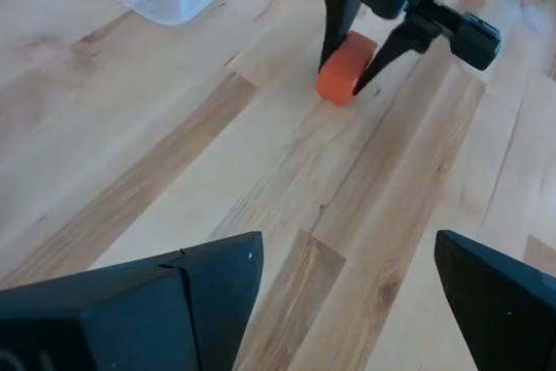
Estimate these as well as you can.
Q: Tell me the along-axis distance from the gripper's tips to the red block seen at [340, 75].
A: roughly 19.9 cm
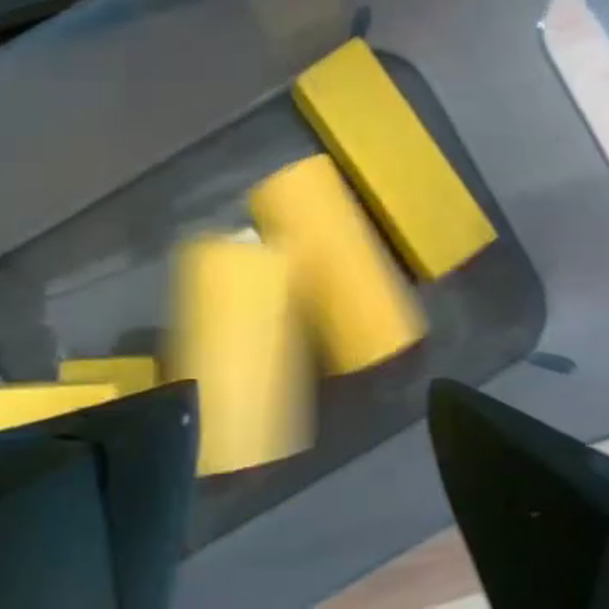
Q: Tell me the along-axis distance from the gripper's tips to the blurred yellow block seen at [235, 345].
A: roughly 3.8 cm
